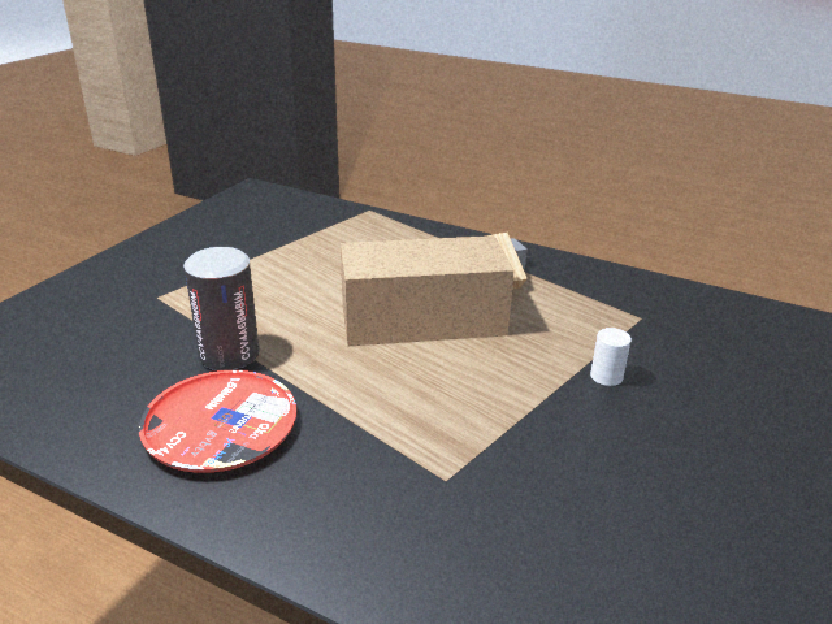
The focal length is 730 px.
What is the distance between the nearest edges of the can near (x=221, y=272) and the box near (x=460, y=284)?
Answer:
about 10 centimetres
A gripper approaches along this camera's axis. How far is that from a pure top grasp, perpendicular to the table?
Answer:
about 58°
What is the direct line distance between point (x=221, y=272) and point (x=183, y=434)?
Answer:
about 16 centimetres
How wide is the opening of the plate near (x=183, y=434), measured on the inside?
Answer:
about 14 centimetres
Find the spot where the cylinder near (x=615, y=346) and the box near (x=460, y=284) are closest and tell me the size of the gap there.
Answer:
about 11 centimetres
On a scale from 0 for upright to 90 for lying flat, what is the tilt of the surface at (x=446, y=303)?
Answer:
about 0°
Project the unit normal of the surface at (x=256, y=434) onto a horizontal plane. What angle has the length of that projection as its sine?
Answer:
about 0°
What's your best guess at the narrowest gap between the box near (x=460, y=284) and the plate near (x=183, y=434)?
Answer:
about 11 centimetres
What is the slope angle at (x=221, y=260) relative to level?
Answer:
about 0°
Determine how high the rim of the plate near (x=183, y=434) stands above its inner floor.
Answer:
about 1 centimetre
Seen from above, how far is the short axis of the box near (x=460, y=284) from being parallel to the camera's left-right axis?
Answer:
about 81°
